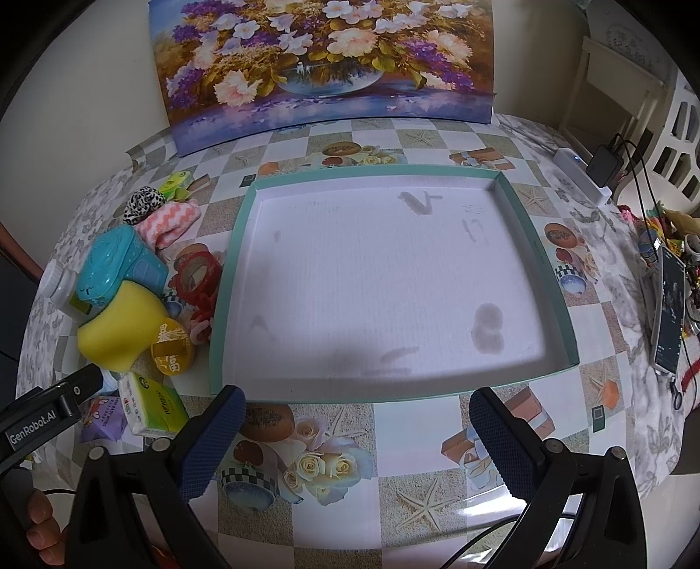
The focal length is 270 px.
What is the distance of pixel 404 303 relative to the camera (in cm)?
22.1

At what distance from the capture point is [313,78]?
1.015 feet

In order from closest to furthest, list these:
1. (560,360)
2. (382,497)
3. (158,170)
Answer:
(382,497), (560,360), (158,170)

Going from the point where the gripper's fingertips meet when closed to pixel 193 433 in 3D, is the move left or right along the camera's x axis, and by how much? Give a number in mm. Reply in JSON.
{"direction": "left", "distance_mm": 53}

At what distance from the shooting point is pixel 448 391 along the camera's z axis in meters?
0.19

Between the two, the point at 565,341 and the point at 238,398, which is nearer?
the point at 238,398

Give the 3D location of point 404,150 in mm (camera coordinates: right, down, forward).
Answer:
(67, -213, 315)

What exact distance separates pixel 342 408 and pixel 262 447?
0.07m

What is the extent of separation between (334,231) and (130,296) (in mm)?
204

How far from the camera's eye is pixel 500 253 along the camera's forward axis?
237 mm

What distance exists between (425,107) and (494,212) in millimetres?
249

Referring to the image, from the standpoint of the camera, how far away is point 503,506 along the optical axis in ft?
0.47

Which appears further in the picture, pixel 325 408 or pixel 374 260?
pixel 374 260

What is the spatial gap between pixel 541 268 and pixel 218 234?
34.8 centimetres

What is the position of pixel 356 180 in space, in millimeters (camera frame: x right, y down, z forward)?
(2, -142, 274)

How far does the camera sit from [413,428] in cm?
18.2

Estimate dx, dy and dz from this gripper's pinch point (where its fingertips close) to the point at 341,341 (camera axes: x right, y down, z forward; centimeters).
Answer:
(-1.1, -1.0, 8.3)

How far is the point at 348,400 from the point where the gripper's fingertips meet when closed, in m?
0.07

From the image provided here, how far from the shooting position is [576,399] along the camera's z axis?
17.3 cm

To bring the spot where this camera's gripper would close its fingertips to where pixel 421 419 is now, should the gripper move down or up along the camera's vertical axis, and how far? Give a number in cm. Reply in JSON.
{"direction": "down", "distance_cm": 4.7}

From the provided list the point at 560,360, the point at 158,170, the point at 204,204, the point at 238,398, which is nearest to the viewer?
the point at 238,398

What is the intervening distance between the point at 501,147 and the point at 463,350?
1.115ft

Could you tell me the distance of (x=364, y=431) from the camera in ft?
0.60

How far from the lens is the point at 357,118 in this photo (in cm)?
36.9

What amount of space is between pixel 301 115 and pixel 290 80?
0.229 ft

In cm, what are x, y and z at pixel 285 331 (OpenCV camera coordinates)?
(-5.8, 2.0, 21.8)
